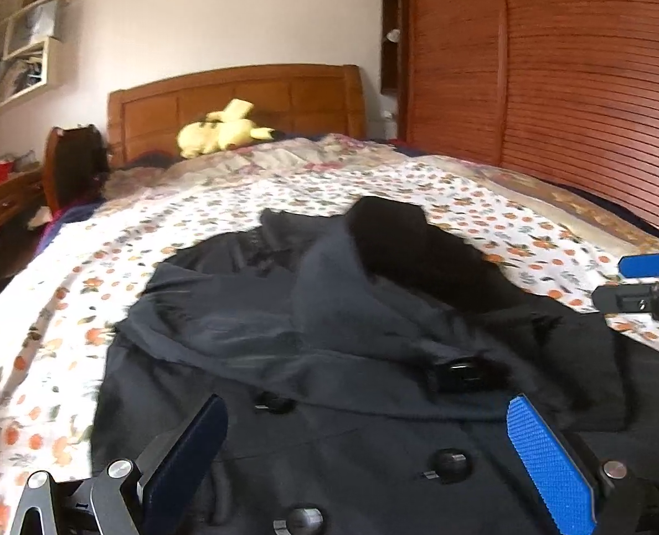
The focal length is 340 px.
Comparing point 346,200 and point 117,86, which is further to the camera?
point 117,86

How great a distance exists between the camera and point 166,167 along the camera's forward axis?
1453mm

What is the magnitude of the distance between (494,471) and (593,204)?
768mm

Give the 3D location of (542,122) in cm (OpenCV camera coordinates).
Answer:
(66.1, -48.9, 86.7)

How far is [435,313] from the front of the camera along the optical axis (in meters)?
0.19

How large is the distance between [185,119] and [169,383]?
5.761ft

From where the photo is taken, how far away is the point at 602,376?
17.7 cm

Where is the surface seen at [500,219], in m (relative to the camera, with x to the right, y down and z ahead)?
(0.338, -0.103, 0.616)

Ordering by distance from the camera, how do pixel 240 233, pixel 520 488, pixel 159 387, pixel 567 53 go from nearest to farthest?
pixel 520 488
pixel 159 387
pixel 240 233
pixel 567 53

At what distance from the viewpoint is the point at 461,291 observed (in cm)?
35.6

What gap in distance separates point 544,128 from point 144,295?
1134 millimetres

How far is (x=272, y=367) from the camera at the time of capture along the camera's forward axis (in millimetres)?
274

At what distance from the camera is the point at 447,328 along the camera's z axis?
0.600 feet

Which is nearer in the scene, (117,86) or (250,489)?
(250,489)

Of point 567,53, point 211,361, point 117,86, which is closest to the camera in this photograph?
point 211,361

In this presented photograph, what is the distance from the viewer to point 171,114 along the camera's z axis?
158.0cm

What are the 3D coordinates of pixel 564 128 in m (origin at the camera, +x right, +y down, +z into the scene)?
(0.691, -0.450, 0.791)

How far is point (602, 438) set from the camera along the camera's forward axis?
152 mm

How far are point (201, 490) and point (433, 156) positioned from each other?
113.0 centimetres

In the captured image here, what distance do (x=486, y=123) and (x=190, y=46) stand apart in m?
1.63

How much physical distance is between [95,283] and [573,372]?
2.046 ft

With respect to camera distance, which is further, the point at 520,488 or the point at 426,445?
the point at 426,445

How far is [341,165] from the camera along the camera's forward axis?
131.7 centimetres
